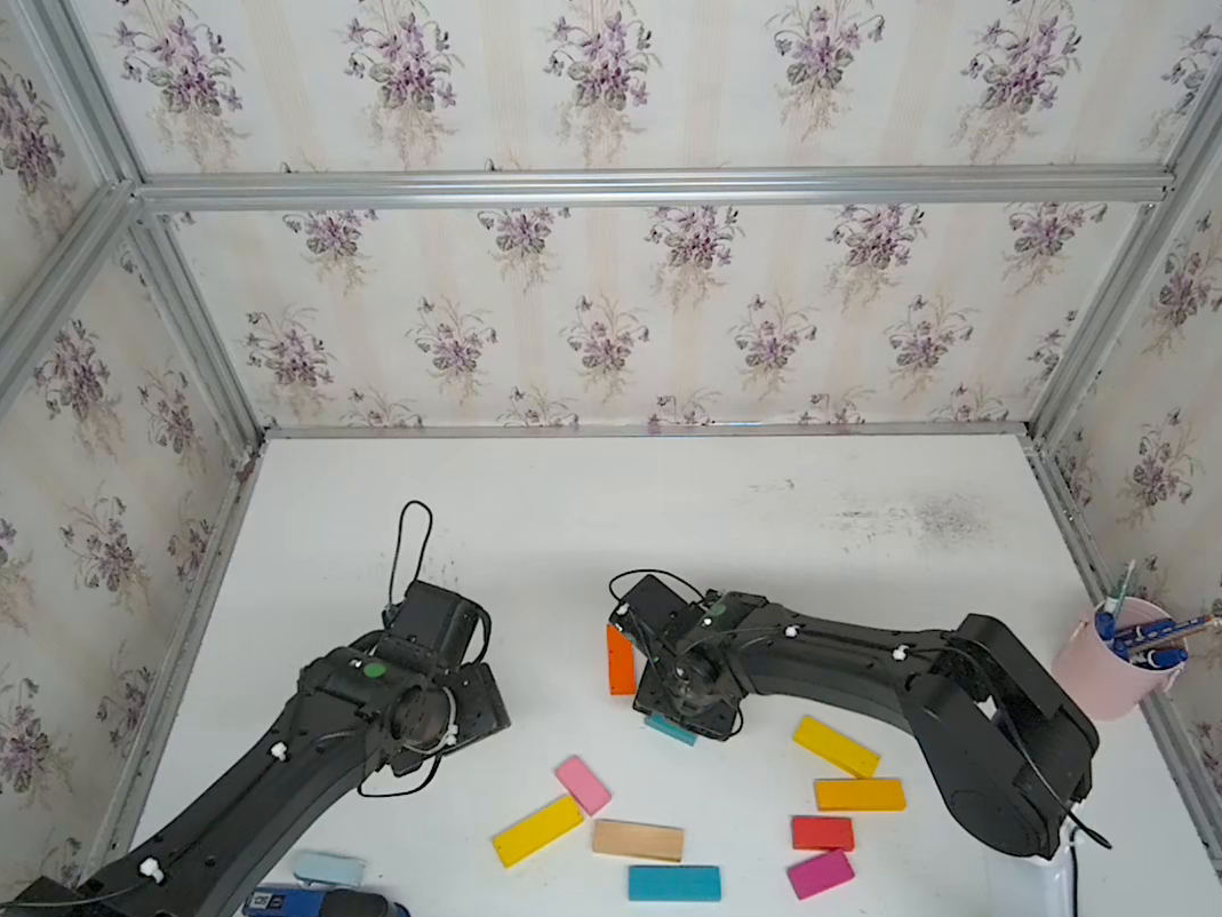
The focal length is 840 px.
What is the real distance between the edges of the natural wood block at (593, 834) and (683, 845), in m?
0.094
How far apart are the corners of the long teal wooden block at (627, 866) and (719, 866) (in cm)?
9.3
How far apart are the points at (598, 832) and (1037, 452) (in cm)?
88.2
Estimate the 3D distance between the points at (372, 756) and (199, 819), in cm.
11.7
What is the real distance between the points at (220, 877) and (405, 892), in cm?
43.2
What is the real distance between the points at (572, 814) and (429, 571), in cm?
37.2
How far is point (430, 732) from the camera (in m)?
0.676
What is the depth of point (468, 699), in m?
0.759
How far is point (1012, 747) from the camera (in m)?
0.526
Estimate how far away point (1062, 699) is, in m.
0.539
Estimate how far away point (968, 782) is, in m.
0.511
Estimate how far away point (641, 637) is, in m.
0.772
